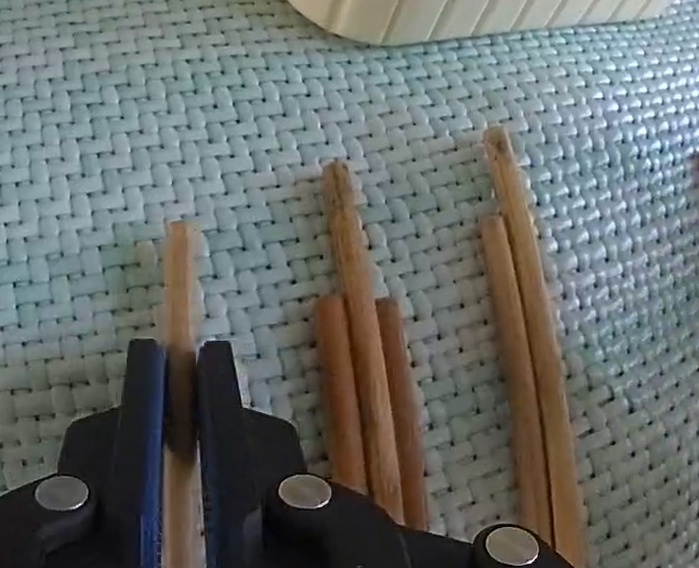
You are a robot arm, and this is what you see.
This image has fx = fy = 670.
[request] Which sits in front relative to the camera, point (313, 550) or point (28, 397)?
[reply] Point (313, 550) is nearer the lens.
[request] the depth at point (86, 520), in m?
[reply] Roughly 0.071 meters from the viewpoint.
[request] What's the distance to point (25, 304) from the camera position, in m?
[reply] 0.126 meters.
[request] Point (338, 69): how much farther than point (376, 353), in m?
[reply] It's 0.030 meters deeper.
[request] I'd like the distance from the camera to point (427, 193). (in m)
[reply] 0.161 meters.
